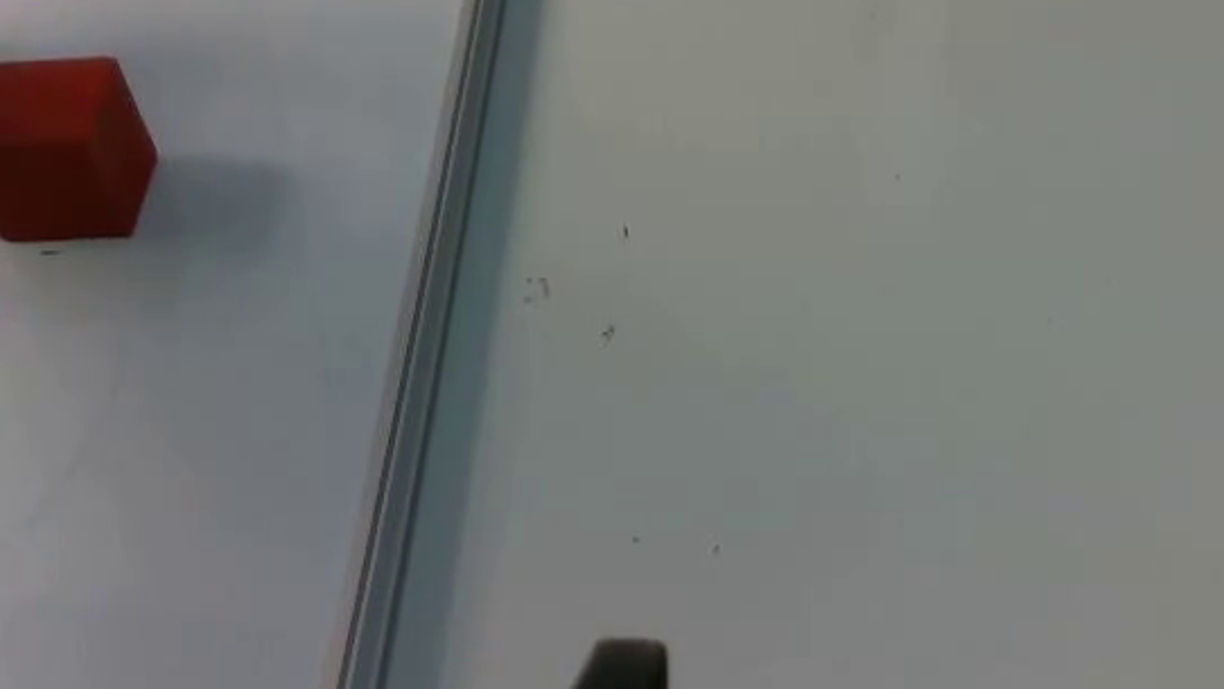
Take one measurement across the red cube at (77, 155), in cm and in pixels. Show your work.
True size ≈ 6.8 cm
Opposite edges: (77, 59), (77, 238)
Size in the image = 238 - 59 = 179 px
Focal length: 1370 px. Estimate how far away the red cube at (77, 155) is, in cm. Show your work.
Depth = focal length × true size / size in the image = 1370 × 6.8 / 179 = 52.0 cm
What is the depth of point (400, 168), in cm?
56.5
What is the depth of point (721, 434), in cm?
47.9
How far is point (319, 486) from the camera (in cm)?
46.5
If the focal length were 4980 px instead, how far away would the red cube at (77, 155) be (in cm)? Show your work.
Depth = focal length × true size / size in the image = 4980 × 6.8 / 179 = 189.2 cm
